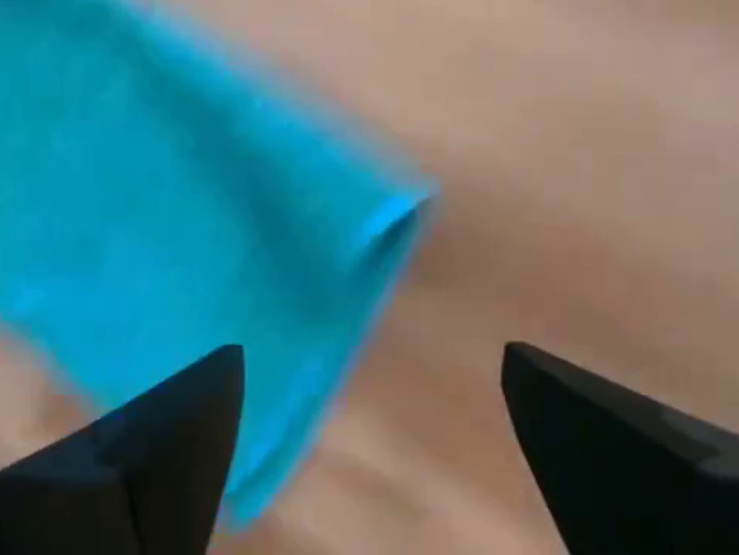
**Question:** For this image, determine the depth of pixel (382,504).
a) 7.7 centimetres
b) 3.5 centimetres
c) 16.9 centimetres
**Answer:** c

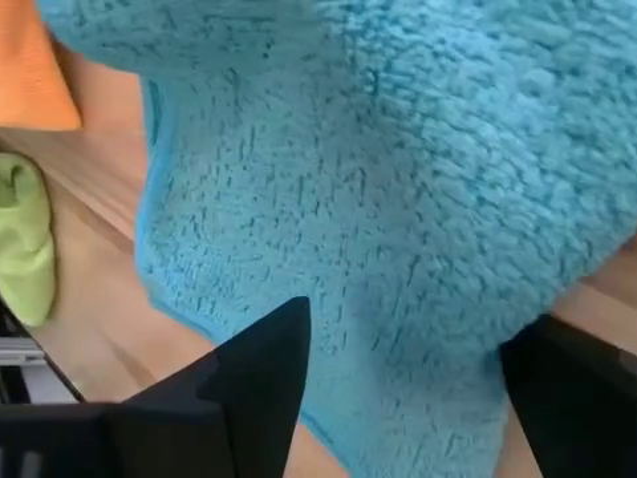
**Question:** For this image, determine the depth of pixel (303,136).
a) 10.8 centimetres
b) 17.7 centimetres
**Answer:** a

